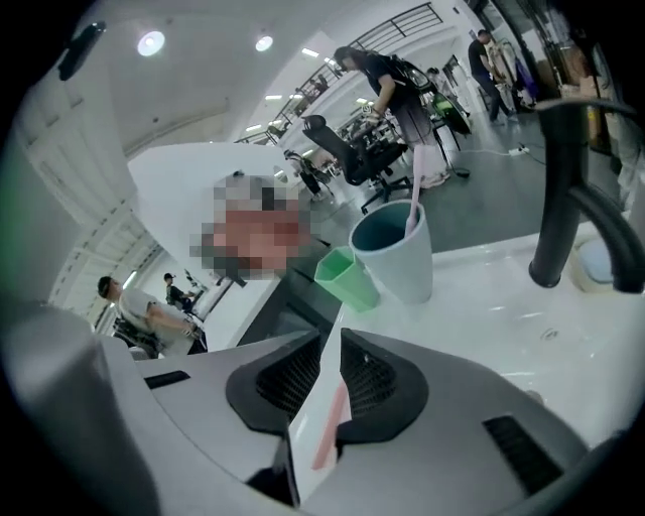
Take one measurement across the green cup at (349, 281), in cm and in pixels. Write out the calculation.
Actual size: about 11.1 cm
Endpoints: (324, 256), (374, 306)
Size in the image = sqrt((374 - 324)^2 + (306 - 256)^2) = 71 px
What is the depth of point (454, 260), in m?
0.187
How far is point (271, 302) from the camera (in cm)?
55.1
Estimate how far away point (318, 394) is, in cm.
17.4
